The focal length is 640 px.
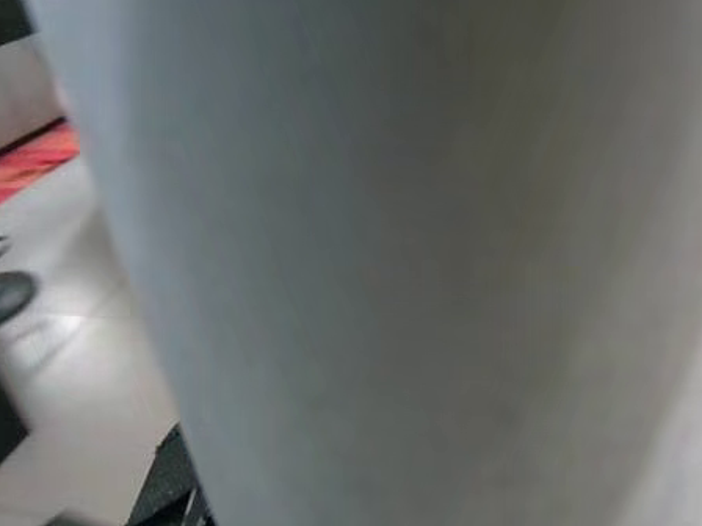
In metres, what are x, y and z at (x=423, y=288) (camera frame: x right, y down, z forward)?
(0.005, 0.002, 0.045)

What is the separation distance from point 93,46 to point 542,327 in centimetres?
3.8

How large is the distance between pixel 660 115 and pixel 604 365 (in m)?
0.019

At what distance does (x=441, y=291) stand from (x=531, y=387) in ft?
0.036

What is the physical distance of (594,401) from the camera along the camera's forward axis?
4.9cm

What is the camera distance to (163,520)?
0.225 ft

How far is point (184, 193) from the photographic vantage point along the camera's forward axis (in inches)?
1.86

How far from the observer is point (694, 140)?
0.135 ft

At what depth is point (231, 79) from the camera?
0.041 meters

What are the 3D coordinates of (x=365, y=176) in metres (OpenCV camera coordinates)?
(0.001, -0.006, 0.042)

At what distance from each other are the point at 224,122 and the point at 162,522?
0.046 m

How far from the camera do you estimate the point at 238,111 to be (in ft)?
0.139

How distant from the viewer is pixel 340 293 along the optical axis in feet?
0.151

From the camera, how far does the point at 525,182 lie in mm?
41

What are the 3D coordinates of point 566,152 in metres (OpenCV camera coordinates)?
(0.014, -0.007, 0.040)

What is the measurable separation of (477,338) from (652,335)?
0.044 feet

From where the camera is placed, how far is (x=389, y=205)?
0.042 meters
